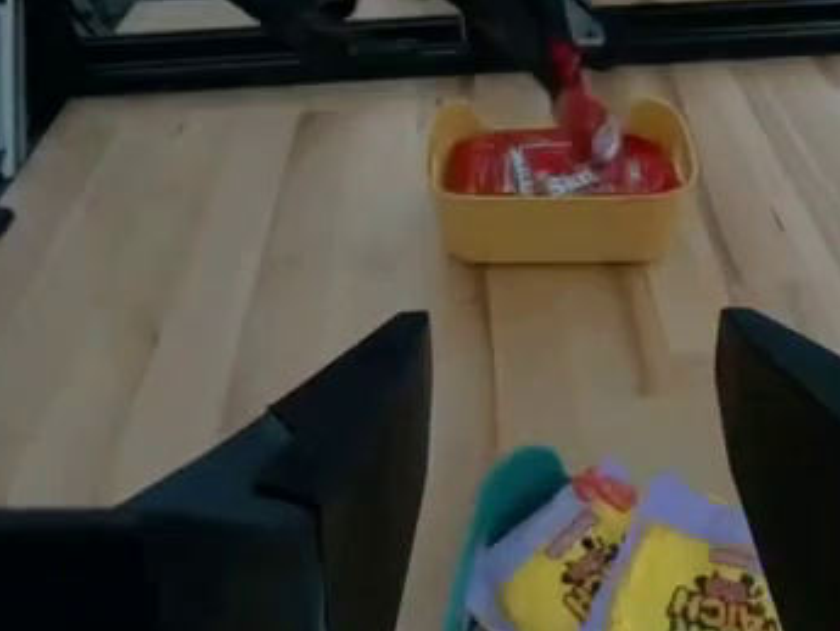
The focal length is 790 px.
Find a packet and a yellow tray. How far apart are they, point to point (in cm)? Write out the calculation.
Packet: pixel (536, 578), depth ~ 27.6 cm
Yellow tray: pixel (500, 227), depth ~ 44.5 cm
Offset in the image plane ~ 11.8 cm
Depth offset = 44.5 - 27.6 = 16.9 cm
Straight-line distance = sqrt(offset in the image plane**2 + depth offset**2) = sqrt(11.8**2 + 16.9**2) = 20.6 cm
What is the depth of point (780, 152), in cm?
55.0
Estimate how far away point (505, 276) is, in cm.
46.5
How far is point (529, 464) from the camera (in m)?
0.305
